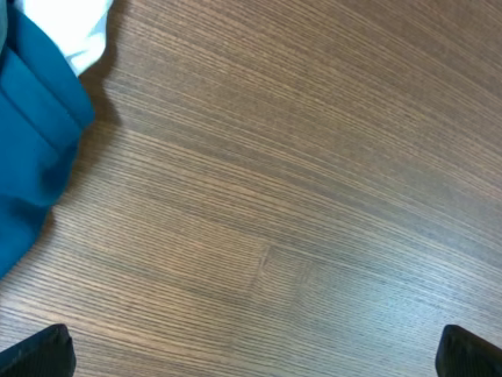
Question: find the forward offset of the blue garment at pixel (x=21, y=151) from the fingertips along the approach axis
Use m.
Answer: 0.112 m.

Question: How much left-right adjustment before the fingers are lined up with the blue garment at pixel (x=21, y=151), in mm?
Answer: Left: 120 mm.

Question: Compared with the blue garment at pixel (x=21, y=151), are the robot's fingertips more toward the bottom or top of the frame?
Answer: Bottom.

